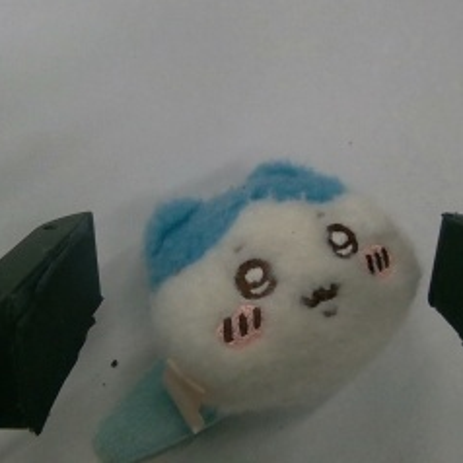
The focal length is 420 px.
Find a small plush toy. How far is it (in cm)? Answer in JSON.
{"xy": [283, 269], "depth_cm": 8.5}
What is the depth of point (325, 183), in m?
0.10
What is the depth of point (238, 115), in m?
0.13
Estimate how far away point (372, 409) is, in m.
0.11
